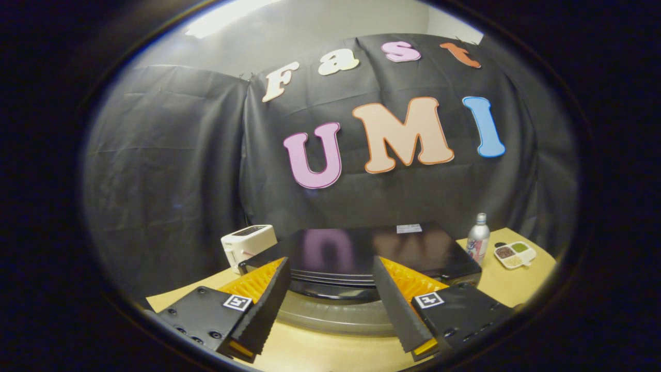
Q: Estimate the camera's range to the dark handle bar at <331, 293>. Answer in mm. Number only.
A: 155
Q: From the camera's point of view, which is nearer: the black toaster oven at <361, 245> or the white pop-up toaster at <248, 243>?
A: black toaster oven
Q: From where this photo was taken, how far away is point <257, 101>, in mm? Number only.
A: 851
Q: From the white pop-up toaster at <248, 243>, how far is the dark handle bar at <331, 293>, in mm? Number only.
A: 446
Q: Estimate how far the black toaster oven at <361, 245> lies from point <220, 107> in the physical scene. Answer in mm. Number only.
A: 1109
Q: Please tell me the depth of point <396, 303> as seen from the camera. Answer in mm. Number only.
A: 74
